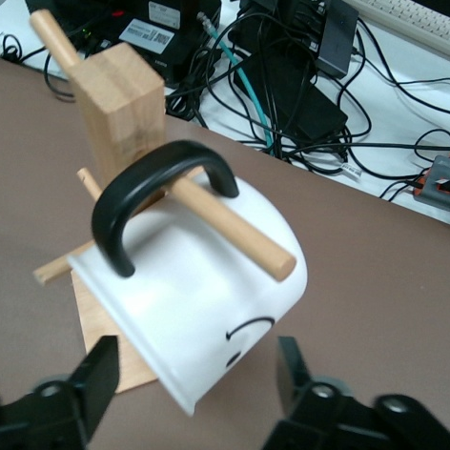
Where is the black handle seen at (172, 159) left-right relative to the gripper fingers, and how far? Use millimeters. left by 7
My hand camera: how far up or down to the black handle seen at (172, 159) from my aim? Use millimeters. up by 88
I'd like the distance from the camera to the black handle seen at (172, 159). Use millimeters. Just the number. 134
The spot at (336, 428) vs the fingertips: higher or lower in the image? lower
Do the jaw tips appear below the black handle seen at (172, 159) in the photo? yes
